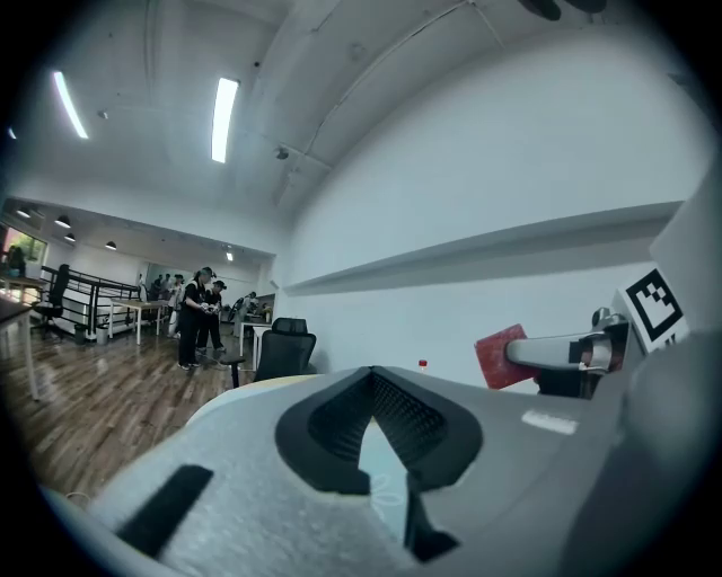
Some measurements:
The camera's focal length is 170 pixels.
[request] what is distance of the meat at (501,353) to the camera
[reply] ~0.15 m
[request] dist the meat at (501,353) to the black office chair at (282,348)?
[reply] ~1.64 m
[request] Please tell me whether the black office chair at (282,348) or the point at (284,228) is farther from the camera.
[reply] the point at (284,228)
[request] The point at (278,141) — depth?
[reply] ~1.58 m
